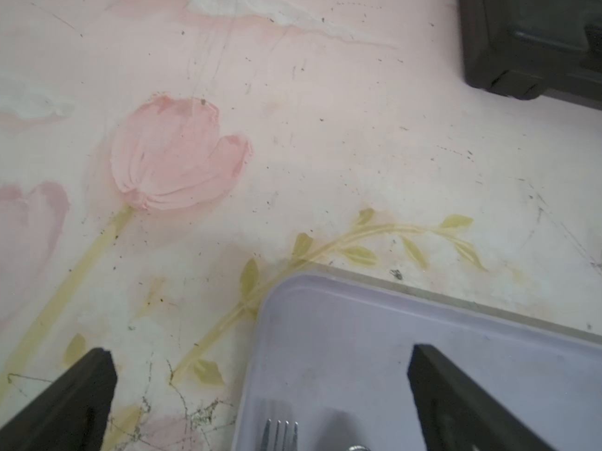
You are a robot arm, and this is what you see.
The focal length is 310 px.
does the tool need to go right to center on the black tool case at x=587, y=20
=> yes
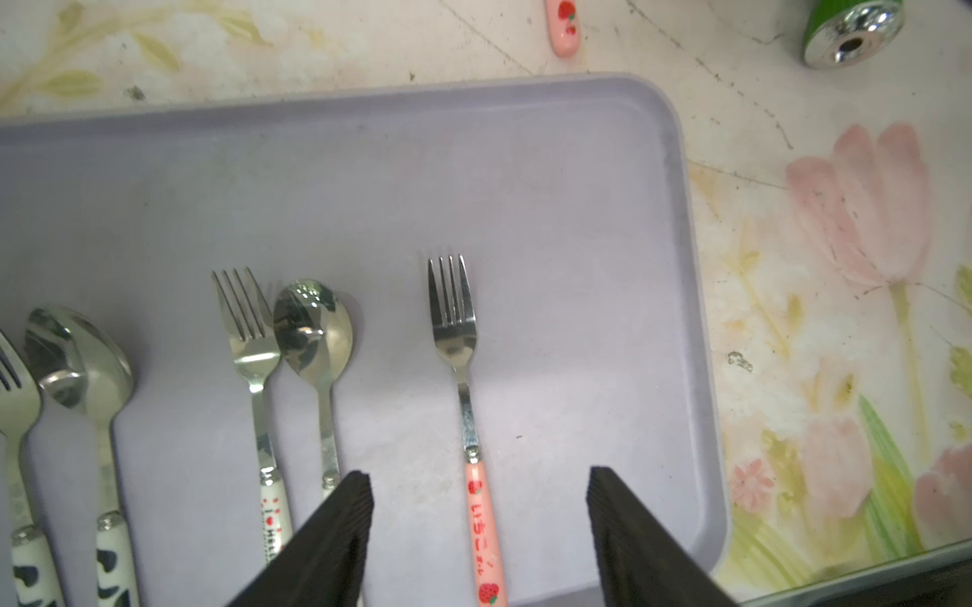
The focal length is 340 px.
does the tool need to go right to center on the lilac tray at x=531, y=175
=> yes
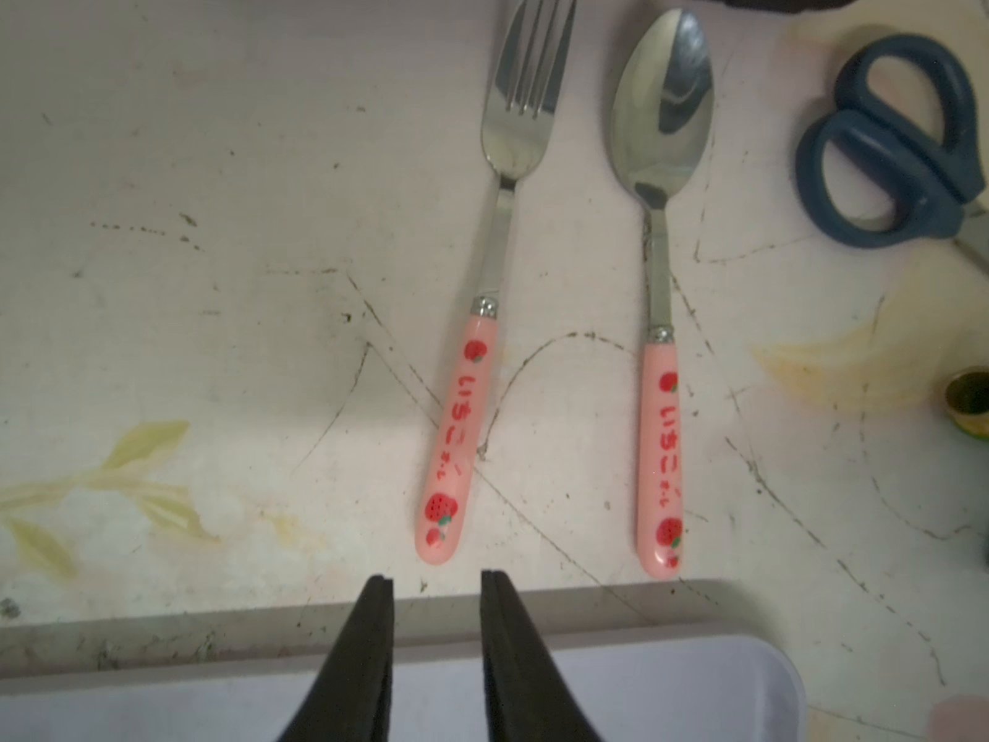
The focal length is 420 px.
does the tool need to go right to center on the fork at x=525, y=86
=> yes
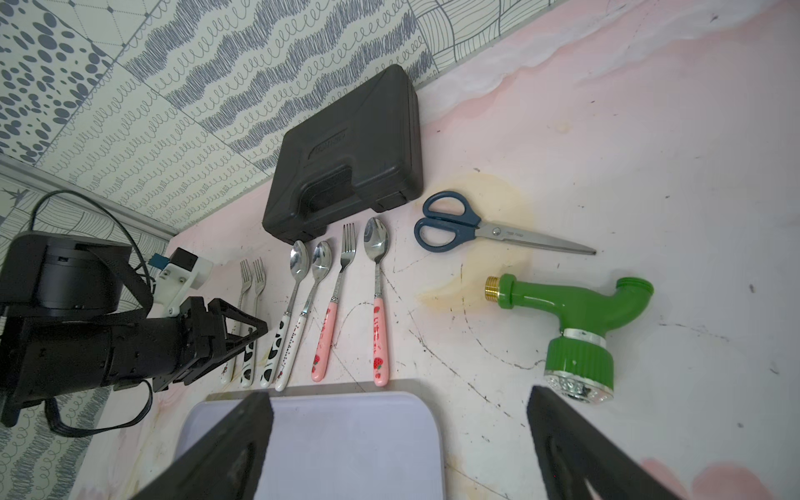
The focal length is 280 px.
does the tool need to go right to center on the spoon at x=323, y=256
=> no
